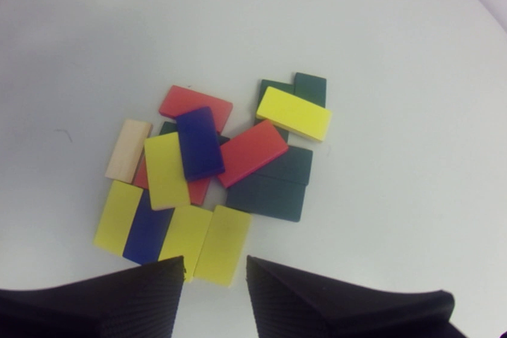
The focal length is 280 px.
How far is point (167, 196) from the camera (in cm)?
14.8
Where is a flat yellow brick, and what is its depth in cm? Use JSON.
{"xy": [223, 240], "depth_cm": 14.7}
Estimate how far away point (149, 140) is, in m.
0.15
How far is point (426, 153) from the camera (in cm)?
15.2
